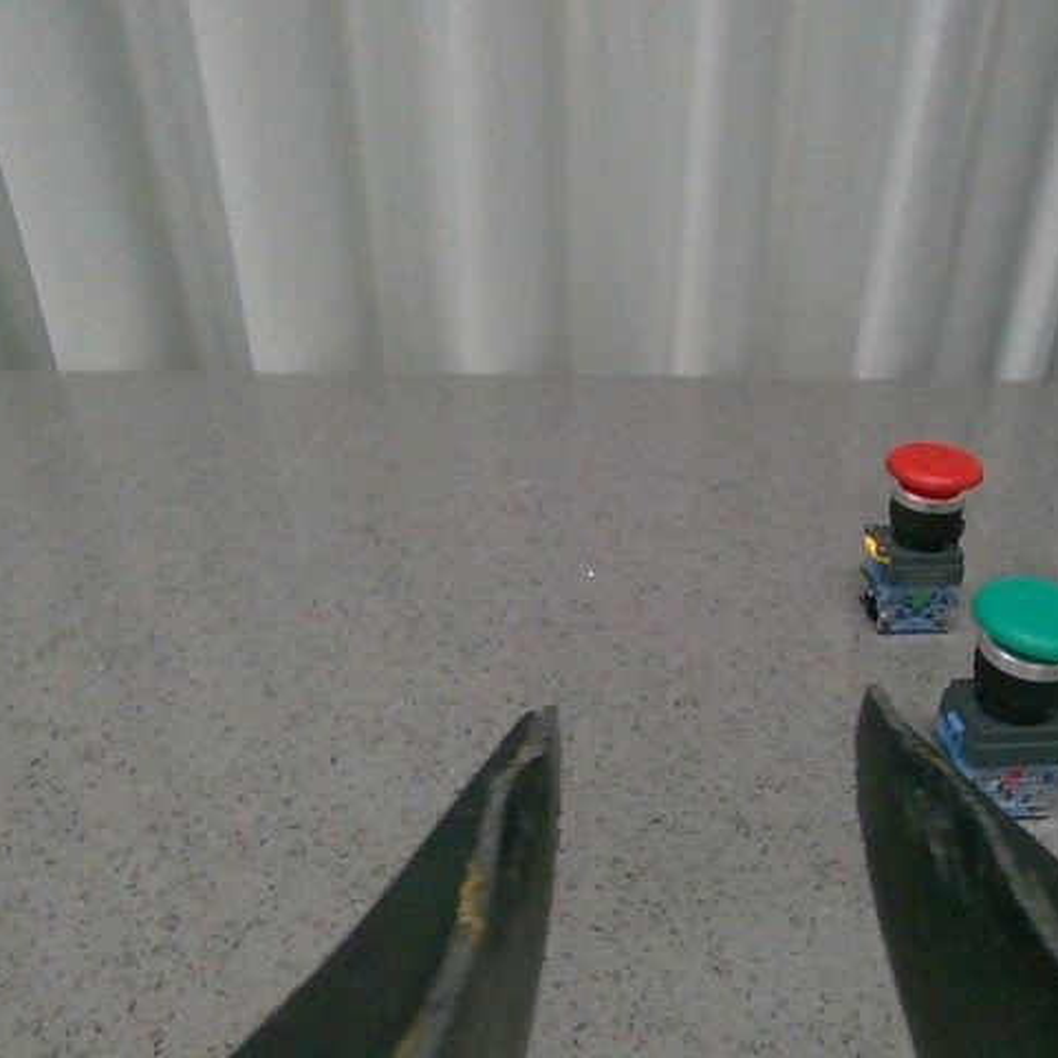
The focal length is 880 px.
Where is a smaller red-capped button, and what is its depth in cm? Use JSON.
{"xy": [933, 472], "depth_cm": 34.4}
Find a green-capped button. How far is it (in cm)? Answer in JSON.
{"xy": [1037, 618], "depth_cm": 25.9}
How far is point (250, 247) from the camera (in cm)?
61.5
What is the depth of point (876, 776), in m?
0.089
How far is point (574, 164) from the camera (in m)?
0.611
